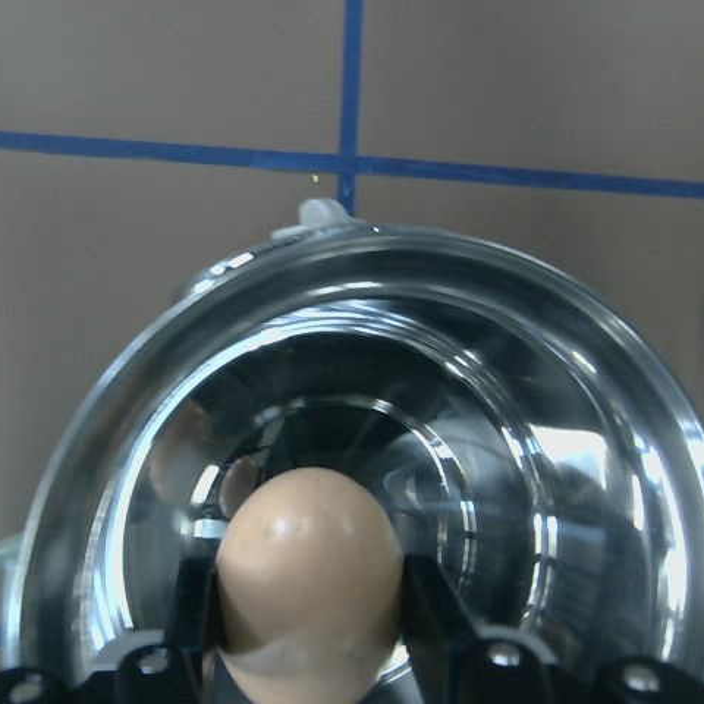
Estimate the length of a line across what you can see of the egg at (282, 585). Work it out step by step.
True size ≈ 4.1 cm
Opposite edges: (217, 585), (399, 585)
Size in pixels = 399 - 217 = 182 px
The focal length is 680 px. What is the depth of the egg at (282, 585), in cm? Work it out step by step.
Depth = focal length · true size / size in pixels = 680 · 4.1 / 182 = 15.3 cm
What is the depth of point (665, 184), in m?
0.390
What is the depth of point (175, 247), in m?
0.347
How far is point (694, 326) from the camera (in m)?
0.388
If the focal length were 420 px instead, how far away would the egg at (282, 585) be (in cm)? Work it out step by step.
Depth = focal length · true size / size in pixels = 420 · 4.1 / 182 = 9.5 cm
